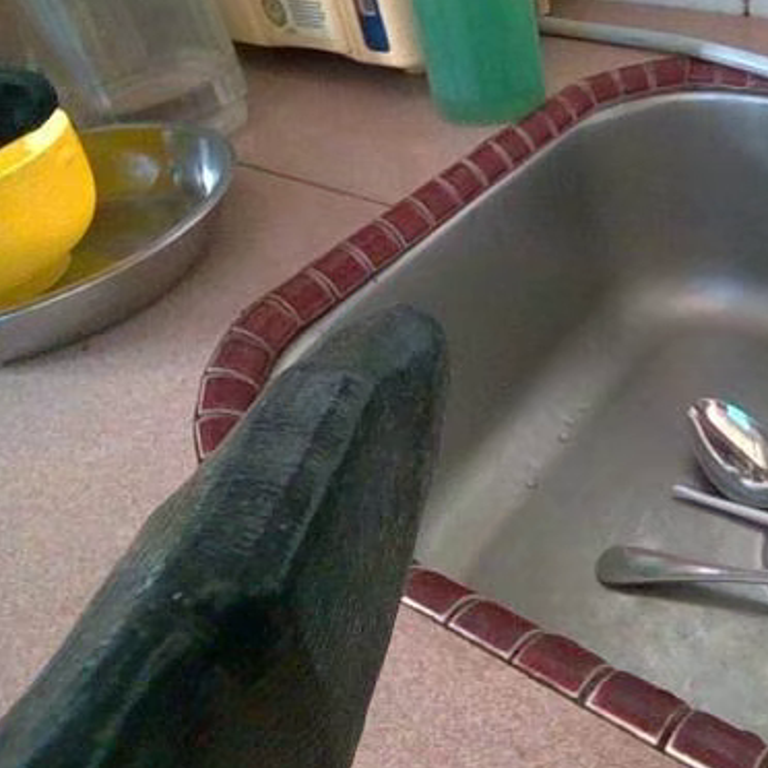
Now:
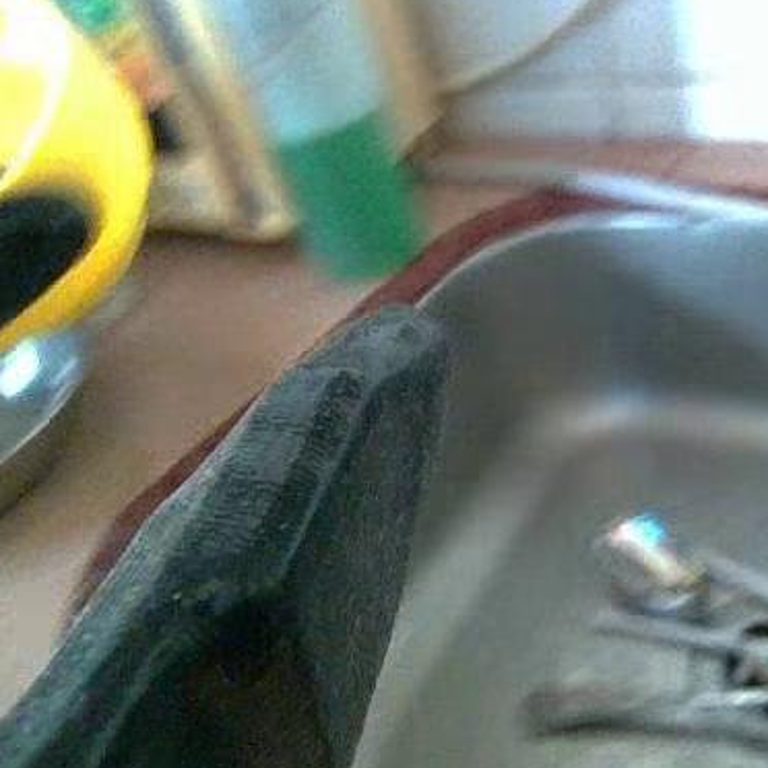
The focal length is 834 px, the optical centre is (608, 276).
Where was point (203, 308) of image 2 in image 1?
[317, 134]
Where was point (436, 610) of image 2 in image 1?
[518, 460]
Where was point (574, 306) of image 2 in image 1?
[685, 182]
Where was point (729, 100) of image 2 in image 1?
out of view
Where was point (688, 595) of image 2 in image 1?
out of view
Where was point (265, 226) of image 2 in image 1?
[386, 57]
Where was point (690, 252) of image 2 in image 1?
out of view
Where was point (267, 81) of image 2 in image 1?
out of view
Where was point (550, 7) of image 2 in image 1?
out of view
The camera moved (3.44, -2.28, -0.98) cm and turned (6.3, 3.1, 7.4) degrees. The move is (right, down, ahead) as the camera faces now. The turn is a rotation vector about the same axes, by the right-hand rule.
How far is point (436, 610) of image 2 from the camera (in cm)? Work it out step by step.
In image 1: (518, 460)
Lens distortion: small
With the camera's turn undone = (518, 460) rotated by (-6.3, -3.1, -7.4) degrees = (500, 574)
Disparity in x = 500 - 436 = 64 px
Pixels from centre = 500 - 608 = -108 px
Depth = (focal length × move right - pixels from centre × move ahead) / disparity = (834 × 3.44 - (-108) × (-0.98)) / 64 = (2868.96 - 105.84) / 64 = 2763.12 / 64 = 43.2 cm
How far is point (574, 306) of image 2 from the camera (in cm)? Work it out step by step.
In image 1: (685, 182)
Lens distortion: small
With the camera's turn undone = (685, 182) rotated by (-6.3, -3.1, -7.4) degrees = (633, 268)
Disparity in x = 633 - 574 = 59 px
Pixels from centre = 633 - 608 = 25 px
Depth = (focal length × move right - pixels from centre × move ahead) / disparity = (834 × 3.44 - 25 × (-0.98)) / 59 = (2868.96 - (-24.5)) / 59 = 2893.46 / 59 = 49.0 cm
